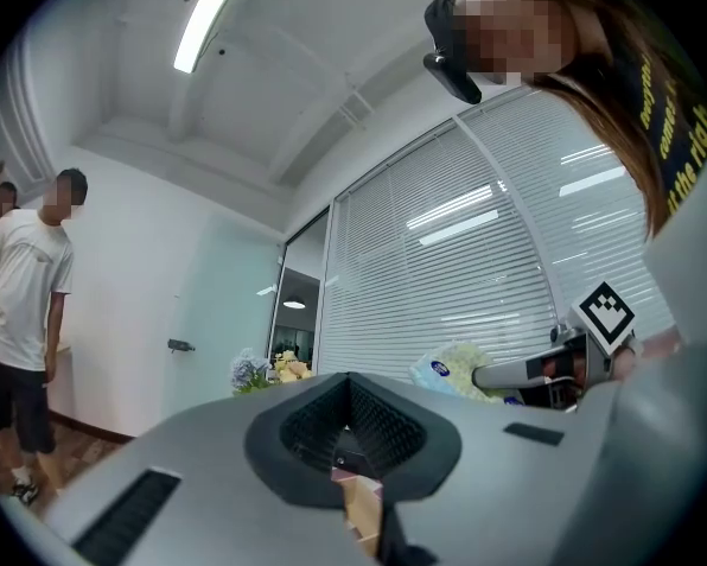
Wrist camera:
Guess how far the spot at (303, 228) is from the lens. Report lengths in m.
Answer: 1.887 meters
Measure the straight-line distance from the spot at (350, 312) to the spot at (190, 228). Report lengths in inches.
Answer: 70.5 inches
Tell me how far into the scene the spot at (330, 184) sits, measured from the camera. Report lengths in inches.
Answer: 66.2 inches
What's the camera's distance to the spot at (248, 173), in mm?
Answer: 2072 millimeters
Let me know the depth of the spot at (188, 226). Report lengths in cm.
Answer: 133.9 centimeters
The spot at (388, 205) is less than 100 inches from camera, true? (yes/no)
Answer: Yes
